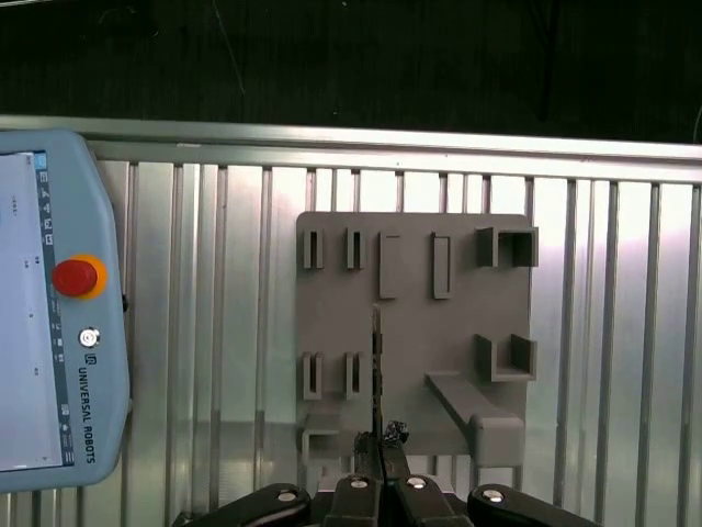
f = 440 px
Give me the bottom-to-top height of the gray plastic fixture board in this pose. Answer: Approximately 143 millimeters.
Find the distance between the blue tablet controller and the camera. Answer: Approximately 350 millimeters.
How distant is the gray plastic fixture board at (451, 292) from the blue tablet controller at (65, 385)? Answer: Approximately 329 millimeters.
